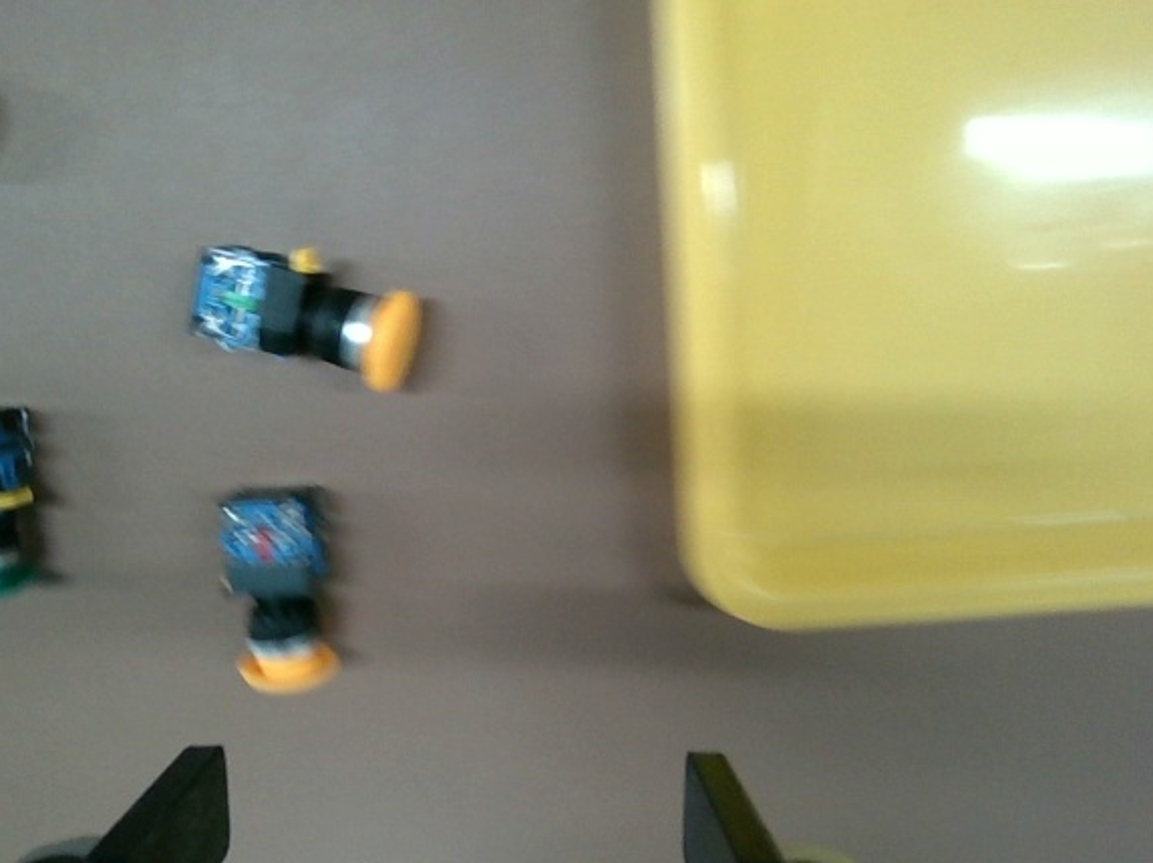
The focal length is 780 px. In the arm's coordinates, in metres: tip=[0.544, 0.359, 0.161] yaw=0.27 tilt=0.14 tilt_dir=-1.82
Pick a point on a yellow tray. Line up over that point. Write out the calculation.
Yellow tray: pixel (908, 206)
Where the gripper would land: (512, 534)
Gap right in the image: about 0.147 m
Gap up in the image: about 0.129 m
Image right, in the arm's axes = (cos(yaw), sin(yaw)) = (cos(0.27), sin(0.27)) = (0.964, 0.267)
Image up, in the arm's axes = (-sin(yaw), cos(yaw)) = (-0.267, 0.964)
Move = gap right * image right + gap up * image up = 0.147 * (0.964, 0.267) + 0.129 * (-0.267, 0.964) = (0.107, 0.164) m
Target = tip + move = (0.544, 0.359) + (0.107, 0.164) = (0.651, 0.523) m
Distance to move = sqrt(0.107^2 + 0.164^2) = 0.196 m
Lined up before moving (within 0.02 m)? 0.196 >= 0.02, so no
